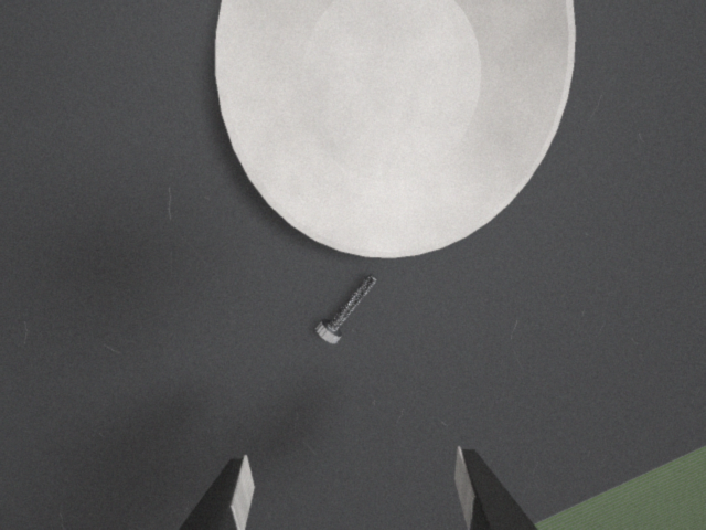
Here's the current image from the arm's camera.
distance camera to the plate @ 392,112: 18 cm
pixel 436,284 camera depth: 22 cm
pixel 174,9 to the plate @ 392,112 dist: 9 cm
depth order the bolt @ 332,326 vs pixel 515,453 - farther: pixel 515,453
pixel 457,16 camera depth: 17 cm
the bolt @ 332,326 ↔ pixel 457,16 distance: 15 cm
